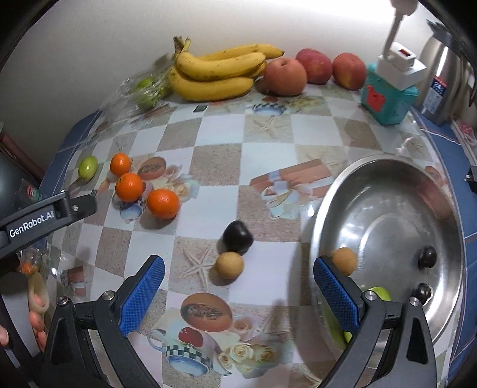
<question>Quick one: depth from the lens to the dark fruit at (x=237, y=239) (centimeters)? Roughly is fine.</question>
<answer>Somewhere near 16 centimeters.</answer>
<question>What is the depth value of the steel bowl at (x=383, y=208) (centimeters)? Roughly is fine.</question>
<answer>Maybe 16 centimeters.</answer>
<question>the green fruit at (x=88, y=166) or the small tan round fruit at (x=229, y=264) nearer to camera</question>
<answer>the small tan round fruit</answer>
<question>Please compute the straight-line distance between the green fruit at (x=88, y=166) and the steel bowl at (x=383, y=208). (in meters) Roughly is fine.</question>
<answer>About 0.45 meters apart.</answer>
